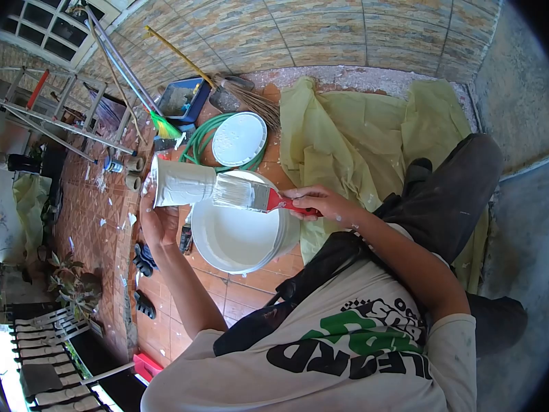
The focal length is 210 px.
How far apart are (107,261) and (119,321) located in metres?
0.503

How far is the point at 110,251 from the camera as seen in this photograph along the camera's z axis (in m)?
1.292

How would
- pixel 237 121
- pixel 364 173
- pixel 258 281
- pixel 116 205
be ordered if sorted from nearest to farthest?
pixel 364 173 → pixel 258 281 → pixel 237 121 → pixel 116 205

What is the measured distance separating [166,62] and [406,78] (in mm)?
1456

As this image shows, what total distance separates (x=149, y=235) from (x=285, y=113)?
0.821 meters

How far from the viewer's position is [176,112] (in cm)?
128.9

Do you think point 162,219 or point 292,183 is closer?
point 162,219

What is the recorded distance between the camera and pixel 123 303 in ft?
3.700

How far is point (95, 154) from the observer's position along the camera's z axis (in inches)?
66.66

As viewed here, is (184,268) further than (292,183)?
No

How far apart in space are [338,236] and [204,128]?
1026 millimetres

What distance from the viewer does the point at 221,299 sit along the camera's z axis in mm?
969

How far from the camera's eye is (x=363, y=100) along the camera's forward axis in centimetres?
87.5

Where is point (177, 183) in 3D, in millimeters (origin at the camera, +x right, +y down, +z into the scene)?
(-147, -35, 297)

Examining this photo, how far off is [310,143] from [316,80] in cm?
42.7

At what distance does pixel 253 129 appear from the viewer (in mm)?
992

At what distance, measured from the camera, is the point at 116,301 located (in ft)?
3.810

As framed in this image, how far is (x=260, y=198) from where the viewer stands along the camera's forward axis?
35.2 centimetres

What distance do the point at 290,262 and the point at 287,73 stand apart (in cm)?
103.8

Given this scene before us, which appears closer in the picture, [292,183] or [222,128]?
[292,183]

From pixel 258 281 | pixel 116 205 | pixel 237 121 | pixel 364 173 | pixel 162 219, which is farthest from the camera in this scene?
pixel 116 205

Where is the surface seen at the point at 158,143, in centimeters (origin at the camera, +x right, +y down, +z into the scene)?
(-80.0, -44.4, 126.5)

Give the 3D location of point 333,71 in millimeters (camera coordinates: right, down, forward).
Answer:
(338, -748, 969)
